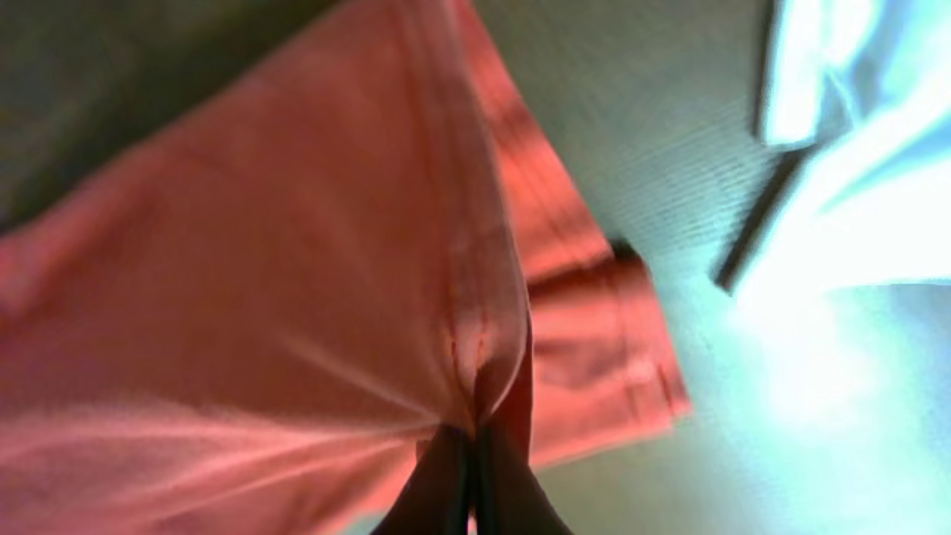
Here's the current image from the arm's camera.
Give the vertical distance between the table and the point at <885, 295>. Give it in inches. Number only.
0.0
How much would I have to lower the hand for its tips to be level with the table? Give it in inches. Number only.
4.5
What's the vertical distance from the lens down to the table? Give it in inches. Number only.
7.2
